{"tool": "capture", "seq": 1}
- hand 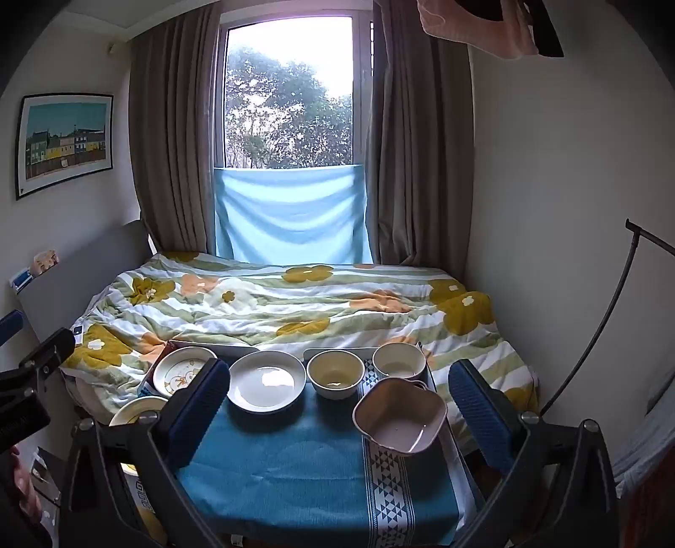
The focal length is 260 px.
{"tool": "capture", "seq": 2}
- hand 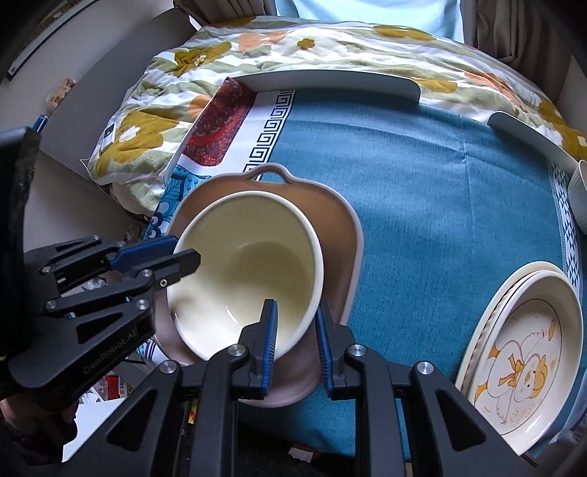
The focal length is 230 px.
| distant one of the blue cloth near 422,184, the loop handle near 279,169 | The blue cloth |
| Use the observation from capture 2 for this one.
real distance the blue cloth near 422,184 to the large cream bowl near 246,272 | 0.180 meters |
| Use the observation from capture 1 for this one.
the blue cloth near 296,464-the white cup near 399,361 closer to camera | The blue cloth |
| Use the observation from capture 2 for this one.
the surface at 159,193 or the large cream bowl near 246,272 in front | The large cream bowl near 246,272 |
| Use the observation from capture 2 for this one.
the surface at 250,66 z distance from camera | 0.601 meters |
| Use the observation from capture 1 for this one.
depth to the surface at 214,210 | 1.529 meters |
